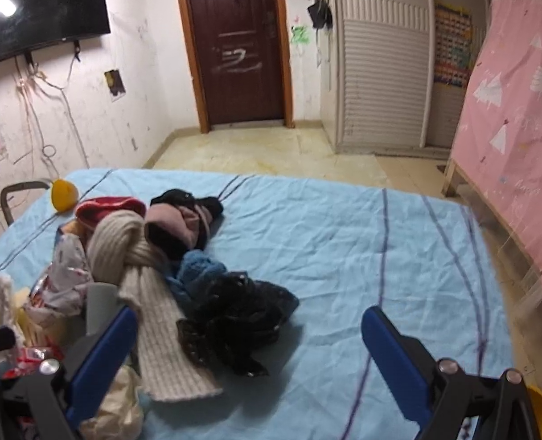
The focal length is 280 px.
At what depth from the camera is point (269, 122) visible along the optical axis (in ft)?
8.42

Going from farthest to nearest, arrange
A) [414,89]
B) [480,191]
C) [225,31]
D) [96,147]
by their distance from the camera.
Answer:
1. [225,31]
2. [414,89]
3. [96,147]
4. [480,191]

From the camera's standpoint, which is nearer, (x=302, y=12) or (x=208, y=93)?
(x=302, y=12)

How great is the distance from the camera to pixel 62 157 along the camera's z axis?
105.2cm

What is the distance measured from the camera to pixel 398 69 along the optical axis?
160.6 centimetres

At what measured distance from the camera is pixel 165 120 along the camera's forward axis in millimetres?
2364

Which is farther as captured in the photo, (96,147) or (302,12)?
(302,12)

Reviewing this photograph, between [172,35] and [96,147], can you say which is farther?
[172,35]

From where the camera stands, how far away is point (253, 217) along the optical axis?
0.25m

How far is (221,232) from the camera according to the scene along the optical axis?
23.7cm

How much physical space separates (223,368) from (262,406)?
0.108 ft

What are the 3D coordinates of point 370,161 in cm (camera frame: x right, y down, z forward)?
(75.4, -44.5, 194.9)

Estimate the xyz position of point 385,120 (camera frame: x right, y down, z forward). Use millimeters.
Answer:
(878, -758, 1872)

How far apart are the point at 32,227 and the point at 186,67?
2440mm

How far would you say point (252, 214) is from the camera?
0.26 metres

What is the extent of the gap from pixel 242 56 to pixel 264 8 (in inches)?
20.79

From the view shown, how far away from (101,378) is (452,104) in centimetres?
250.3

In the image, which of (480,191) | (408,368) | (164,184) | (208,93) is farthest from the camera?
(208,93)

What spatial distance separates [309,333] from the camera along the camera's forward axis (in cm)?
16.0

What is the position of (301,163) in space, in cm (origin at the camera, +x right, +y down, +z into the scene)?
(22.3, -41.0, 195.0)

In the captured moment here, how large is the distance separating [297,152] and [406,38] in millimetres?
1263

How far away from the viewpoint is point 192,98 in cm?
239.2

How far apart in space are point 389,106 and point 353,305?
80.23 inches
